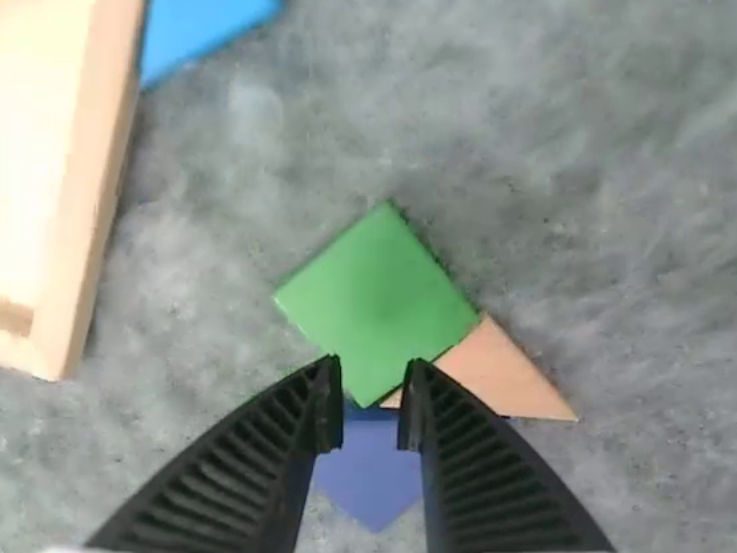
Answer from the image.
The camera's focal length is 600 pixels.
Q: What's the distance to the tan triangle @ 500,376 from the camera position?
A: 5.6 inches
Q: I'm wondering how far the surface at 671,487 is from the green square @ 377,301.
A: 3.7 inches
Q: What's the camera depth reading for the surface at 465,25?
A: 5.2 inches
Q: Looking at this photo, what's the depth of the green square @ 377,301?
A: 5.5 inches
